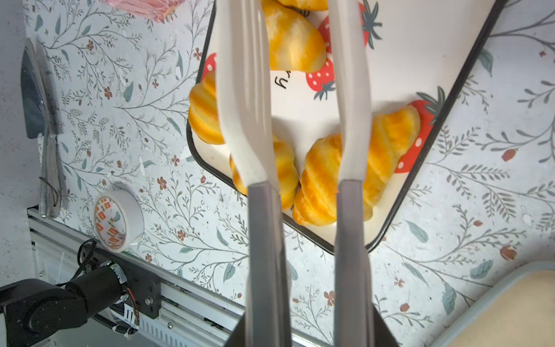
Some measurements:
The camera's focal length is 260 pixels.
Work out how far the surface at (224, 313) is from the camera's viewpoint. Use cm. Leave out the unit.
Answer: 40.2
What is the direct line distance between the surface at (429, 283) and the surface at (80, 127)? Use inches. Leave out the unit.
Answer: 23.0
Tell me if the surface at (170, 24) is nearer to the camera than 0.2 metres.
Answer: No.
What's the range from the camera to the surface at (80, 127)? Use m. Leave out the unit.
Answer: 0.508
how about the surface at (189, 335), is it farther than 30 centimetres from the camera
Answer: Yes.
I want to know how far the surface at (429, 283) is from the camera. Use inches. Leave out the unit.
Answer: 9.7
